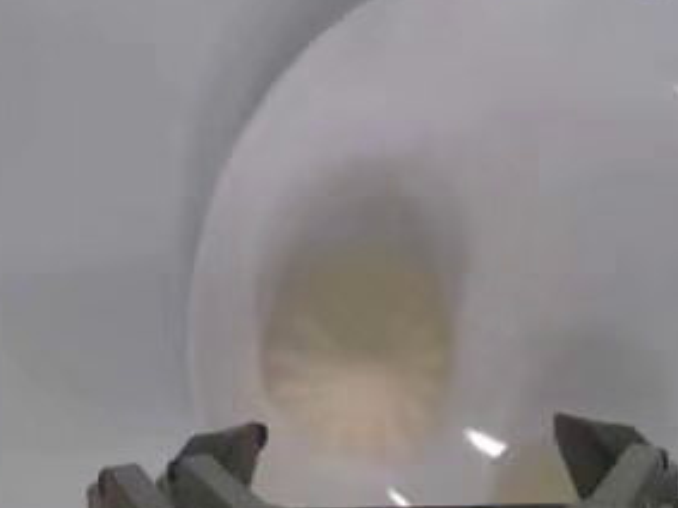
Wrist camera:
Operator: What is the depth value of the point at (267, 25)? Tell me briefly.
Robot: Depth: 34.5 cm.
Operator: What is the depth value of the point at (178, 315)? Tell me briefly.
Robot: Depth: 34.4 cm.
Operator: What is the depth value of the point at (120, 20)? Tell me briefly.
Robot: Depth: 34.6 cm.
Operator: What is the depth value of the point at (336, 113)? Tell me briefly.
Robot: Depth: 32.6 cm.
